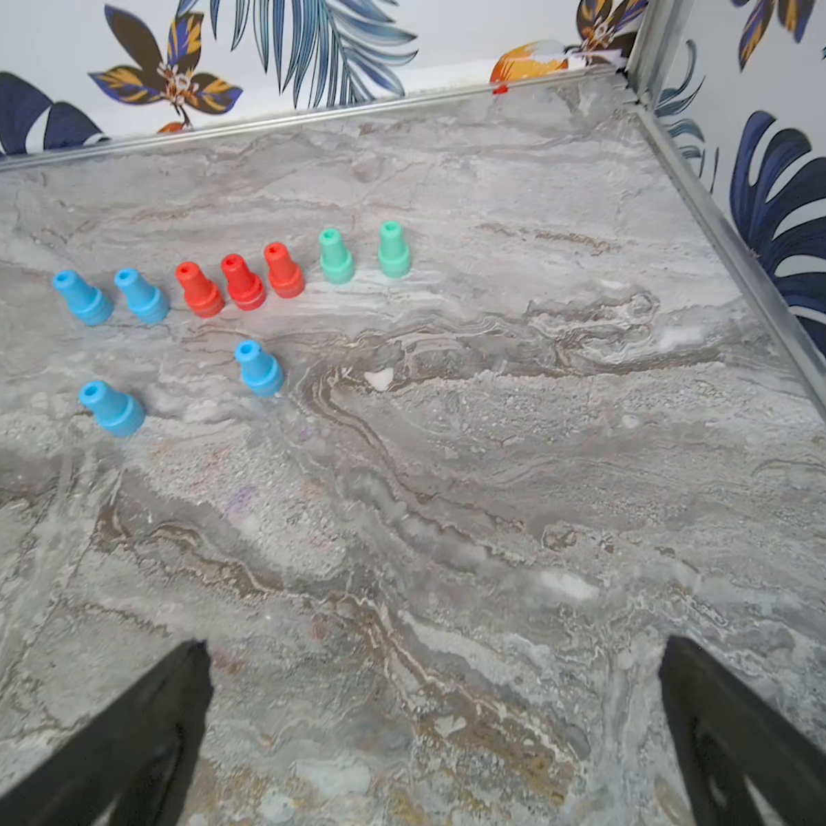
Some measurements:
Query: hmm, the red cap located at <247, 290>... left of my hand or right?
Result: Easy: left.
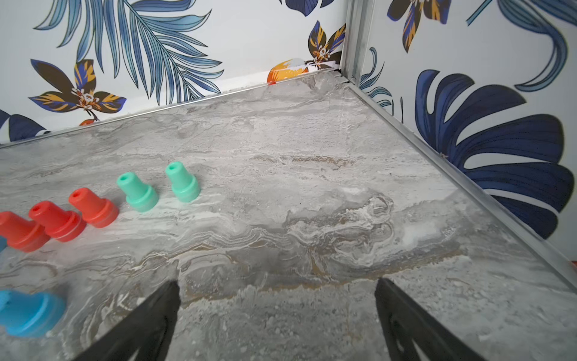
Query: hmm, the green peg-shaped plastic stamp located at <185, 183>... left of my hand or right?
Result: Easy: left.
